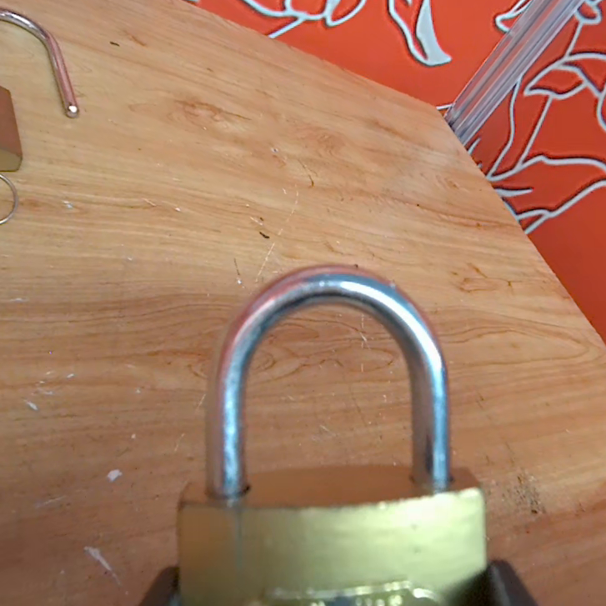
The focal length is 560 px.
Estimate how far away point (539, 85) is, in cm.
69.1
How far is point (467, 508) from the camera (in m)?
0.088
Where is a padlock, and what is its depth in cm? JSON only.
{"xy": [334, 563], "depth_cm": 8.1}
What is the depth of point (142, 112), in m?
0.347
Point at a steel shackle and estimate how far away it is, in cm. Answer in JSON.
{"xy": [318, 285], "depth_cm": 9.5}
